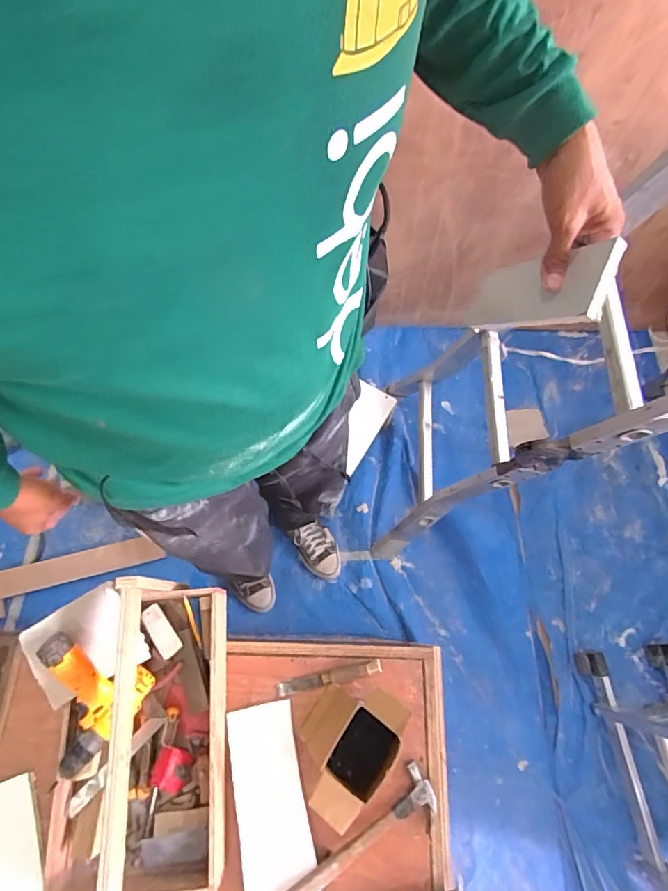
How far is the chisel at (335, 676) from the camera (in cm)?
92.0
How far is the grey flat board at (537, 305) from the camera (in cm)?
54.8
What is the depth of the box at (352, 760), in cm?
83.7
